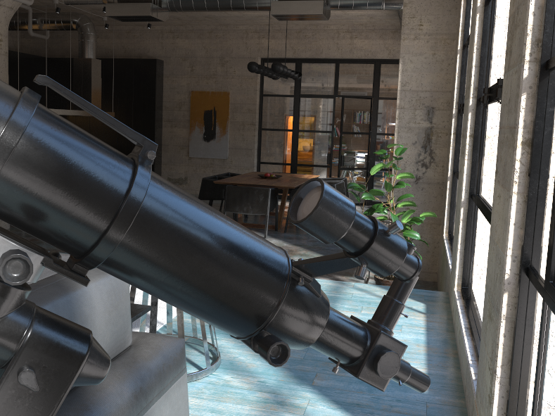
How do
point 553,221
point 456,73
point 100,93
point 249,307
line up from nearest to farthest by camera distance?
point 249,307
point 553,221
point 456,73
point 100,93

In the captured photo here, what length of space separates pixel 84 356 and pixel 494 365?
5.94 ft

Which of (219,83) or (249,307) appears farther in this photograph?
(219,83)

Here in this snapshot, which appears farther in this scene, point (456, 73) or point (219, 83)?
point (219, 83)

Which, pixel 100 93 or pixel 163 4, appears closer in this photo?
pixel 163 4

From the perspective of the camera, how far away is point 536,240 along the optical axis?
75.0 inches

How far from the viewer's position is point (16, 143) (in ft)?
1.47

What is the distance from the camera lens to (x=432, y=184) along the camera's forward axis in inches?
274

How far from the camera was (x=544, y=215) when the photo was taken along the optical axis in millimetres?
1806

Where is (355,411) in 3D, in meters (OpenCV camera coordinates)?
(0.34, 0.89, 2.75)

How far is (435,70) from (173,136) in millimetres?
8514

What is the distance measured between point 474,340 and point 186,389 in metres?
1.51

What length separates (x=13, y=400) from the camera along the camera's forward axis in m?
0.50

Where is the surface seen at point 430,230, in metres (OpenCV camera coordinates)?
(1.69, 0.25, 7.03)

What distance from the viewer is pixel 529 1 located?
1907 mm

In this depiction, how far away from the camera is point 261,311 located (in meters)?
0.57

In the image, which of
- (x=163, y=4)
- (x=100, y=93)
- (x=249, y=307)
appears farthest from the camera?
(x=100, y=93)

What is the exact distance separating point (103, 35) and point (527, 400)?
1415cm

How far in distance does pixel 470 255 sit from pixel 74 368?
144 inches

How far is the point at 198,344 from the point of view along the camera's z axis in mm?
3458

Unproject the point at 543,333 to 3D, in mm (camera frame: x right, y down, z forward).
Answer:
(705, 334, 1698)

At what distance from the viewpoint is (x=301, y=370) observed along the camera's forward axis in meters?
3.17

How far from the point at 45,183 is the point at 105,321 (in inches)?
68.0
